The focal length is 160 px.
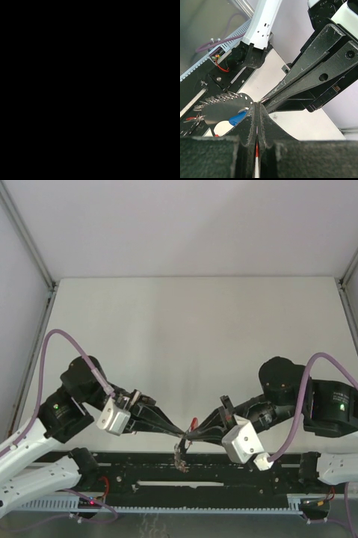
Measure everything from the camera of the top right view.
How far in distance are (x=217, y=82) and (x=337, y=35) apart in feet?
1.37

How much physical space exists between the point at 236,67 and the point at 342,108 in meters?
0.67

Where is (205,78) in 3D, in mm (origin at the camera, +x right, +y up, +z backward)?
(-200, 33, -486)

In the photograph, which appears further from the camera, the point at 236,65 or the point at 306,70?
the point at 236,65

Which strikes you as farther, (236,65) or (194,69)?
(236,65)

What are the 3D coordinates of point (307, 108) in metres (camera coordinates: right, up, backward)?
(0.052, -0.026, -0.221)

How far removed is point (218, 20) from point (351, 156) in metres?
0.64

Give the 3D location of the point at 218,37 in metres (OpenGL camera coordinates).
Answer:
(-0.182, 0.185, -0.560)

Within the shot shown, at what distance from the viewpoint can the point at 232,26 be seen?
2.030 feet

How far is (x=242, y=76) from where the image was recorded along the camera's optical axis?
59.6 cm

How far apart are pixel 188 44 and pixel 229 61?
0.446 feet

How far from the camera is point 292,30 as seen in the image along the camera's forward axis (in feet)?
2.38

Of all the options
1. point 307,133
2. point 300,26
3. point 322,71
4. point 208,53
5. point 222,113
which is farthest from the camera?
point 307,133

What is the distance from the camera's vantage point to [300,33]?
0.72 m

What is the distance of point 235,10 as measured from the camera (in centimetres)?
65.4

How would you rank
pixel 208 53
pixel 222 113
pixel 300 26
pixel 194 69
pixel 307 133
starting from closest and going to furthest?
pixel 222 113, pixel 194 69, pixel 208 53, pixel 300 26, pixel 307 133

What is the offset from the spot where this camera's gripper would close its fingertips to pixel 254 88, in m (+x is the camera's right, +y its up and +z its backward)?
(-0.048, 0.019, -0.468)

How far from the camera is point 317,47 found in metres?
0.17

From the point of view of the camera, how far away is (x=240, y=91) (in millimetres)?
572

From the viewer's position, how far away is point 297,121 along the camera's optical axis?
73.4 cm

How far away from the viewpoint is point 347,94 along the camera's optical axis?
2.750 ft

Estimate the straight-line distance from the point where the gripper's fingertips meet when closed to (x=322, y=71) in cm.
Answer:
7.6

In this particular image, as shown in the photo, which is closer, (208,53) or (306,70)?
(306,70)

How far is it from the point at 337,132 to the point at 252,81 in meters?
0.62

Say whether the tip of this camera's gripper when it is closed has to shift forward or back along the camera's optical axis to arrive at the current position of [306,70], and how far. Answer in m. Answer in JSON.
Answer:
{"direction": "forward", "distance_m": 0.022}

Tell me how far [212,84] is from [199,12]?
0.854ft

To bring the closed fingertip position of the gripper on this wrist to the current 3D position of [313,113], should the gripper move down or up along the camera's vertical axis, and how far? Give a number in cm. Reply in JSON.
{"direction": "down", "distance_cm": 10.9}
